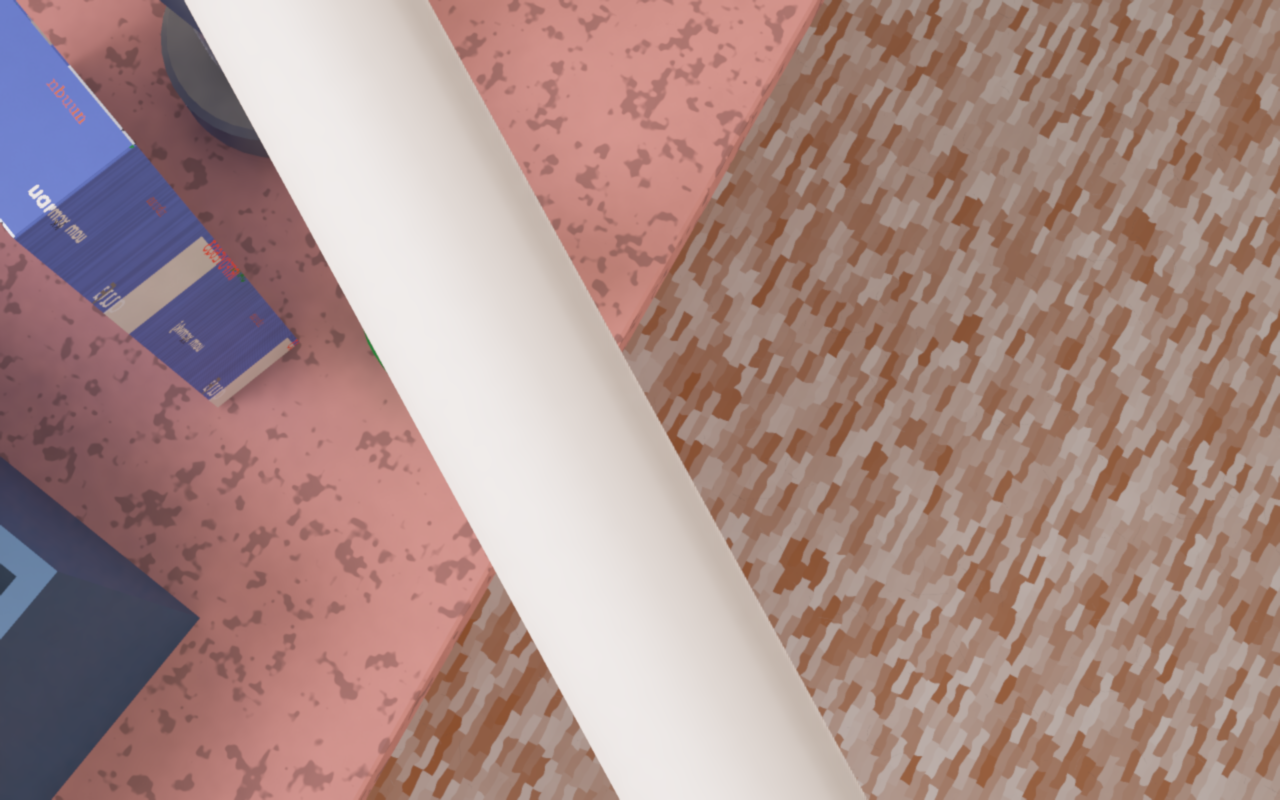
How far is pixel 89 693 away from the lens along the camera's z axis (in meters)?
0.815

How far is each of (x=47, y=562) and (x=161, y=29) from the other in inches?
13.72

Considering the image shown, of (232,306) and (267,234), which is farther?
(267,234)

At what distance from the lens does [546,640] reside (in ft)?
1.129

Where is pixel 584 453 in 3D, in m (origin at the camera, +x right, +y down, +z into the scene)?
(-0.010, 0.010, 0.336)

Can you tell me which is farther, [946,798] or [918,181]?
[918,181]

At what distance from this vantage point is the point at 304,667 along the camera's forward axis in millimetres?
887

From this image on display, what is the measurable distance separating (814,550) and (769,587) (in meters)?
0.051

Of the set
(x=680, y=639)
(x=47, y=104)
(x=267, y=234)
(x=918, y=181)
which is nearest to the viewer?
(x=680, y=639)

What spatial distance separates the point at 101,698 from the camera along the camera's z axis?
0.836m

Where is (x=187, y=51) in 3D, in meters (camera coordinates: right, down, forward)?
(-0.229, -0.177, 0.914)

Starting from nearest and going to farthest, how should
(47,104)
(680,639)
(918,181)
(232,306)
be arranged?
(680,639), (47,104), (232,306), (918,181)

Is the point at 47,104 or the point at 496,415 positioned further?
the point at 47,104

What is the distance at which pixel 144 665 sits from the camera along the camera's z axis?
862 millimetres

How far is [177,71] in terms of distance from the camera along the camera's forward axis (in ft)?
2.993

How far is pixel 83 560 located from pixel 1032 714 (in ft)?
3.241

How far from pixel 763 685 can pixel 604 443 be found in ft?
0.179

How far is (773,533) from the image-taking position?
1576 millimetres

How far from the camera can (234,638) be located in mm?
890

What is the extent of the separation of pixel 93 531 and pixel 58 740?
120mm

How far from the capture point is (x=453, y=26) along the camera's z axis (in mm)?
953

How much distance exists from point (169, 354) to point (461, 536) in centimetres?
17.7

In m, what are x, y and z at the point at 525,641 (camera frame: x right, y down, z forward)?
(-0.099, 0.209, 1.559)
